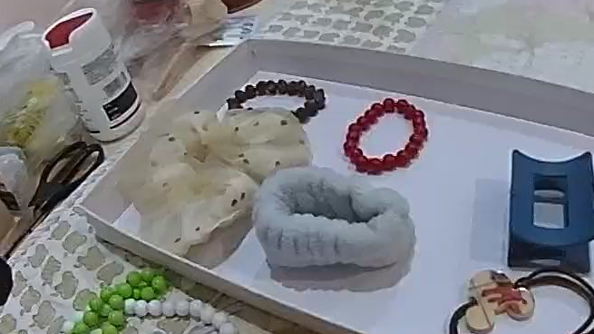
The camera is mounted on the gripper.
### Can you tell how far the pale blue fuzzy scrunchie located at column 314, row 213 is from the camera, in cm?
About 29.7 cm

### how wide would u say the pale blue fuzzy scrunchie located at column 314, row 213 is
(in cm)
About 4.8 cm

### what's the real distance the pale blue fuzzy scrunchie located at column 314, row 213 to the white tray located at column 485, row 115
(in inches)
About 6.2 in

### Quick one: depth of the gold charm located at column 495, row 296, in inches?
About 10.7 in

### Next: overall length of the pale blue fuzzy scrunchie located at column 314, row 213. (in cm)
About 7.9 cm

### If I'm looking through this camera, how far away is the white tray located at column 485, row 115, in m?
About 0.372 m

